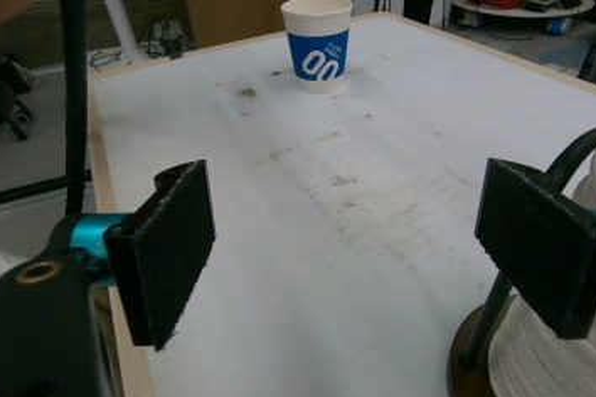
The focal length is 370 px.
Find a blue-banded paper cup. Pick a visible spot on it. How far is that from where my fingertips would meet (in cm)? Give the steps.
Where the fingertips would meet: pixel (345, 222), depth ≈ 11.2 cm
Blue-banded paper cup: pixel (317, 19), depth ≈ 38.4 cm
Forward = object depth − fingertip depth = 38.4 − 11.2 = 27.2 cm
Right of the fingertips ≈ -0.8 cm
Down from the fingertips ≈ -19.9 cm
Distance = √(forward² + right² + down²) = √(27.2² + (-0.8)² + (-19.9)²) = 33.7 cm
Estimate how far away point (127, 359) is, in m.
0.201
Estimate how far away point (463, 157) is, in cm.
33.2
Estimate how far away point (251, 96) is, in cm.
44.2
